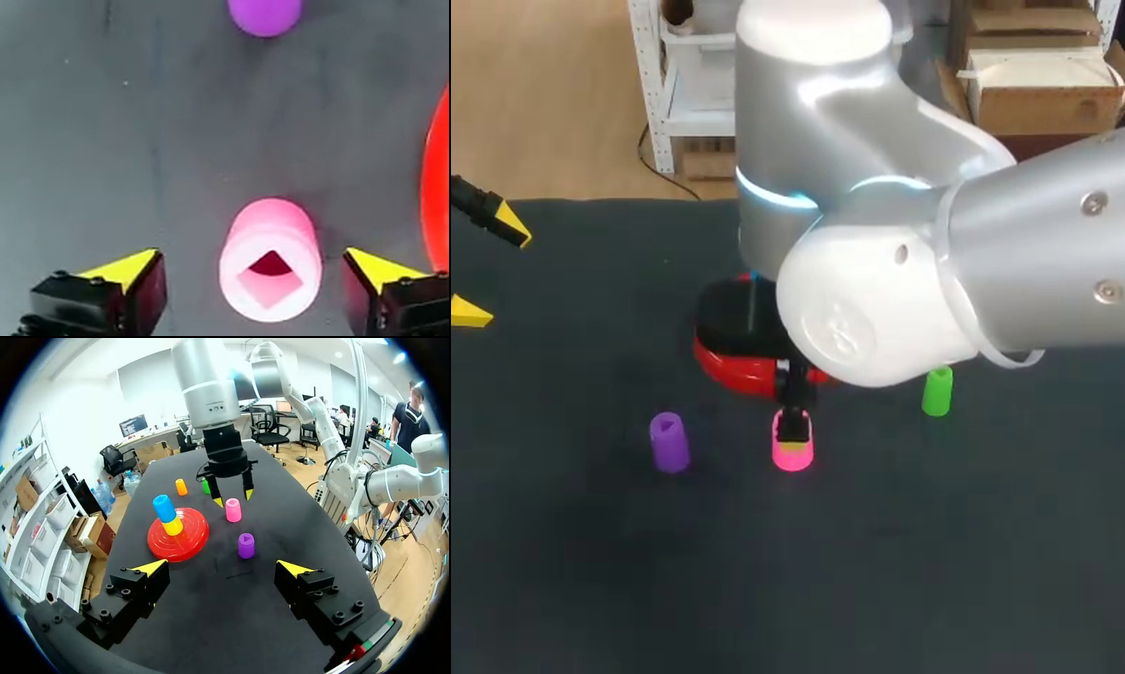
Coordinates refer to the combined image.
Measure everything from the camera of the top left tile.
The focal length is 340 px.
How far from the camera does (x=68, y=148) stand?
0.183m

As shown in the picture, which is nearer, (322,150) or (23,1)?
(322,150)

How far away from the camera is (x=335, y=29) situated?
150mm

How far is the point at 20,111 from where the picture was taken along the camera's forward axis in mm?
189

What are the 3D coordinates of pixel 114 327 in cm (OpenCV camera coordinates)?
(-2.9, 4.1, 7.8)

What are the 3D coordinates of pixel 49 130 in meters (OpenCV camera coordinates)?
(-0.106, -0.020, 0.185)

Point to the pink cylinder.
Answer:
(269, 259)

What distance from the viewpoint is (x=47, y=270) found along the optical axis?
19.4 centimetres

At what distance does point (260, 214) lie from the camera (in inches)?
5.28

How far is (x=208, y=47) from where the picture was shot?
0.535ft

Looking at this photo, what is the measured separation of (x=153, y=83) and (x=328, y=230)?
0.377 feet

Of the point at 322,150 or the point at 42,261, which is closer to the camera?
the point at 322,150

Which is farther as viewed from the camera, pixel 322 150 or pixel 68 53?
pixel 68 53

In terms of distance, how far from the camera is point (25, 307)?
20.2cm

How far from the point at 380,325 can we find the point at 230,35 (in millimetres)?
142

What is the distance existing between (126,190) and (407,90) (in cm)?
15.3

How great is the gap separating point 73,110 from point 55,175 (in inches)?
1.60

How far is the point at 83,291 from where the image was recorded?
79 mm
